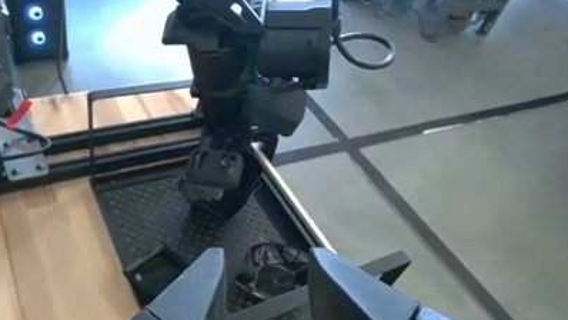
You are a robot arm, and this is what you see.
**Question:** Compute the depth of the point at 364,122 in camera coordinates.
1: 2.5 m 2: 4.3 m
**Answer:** 1

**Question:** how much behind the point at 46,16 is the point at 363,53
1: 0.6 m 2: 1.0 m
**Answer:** 2

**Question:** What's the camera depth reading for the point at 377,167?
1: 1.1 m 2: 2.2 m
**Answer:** 2

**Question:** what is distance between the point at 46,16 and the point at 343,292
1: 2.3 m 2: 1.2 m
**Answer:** 1

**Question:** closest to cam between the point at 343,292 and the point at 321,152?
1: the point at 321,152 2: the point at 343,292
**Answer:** 2

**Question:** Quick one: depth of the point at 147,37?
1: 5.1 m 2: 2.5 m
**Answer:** 2

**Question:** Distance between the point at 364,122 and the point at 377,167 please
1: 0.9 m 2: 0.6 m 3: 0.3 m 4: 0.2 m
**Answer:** 3

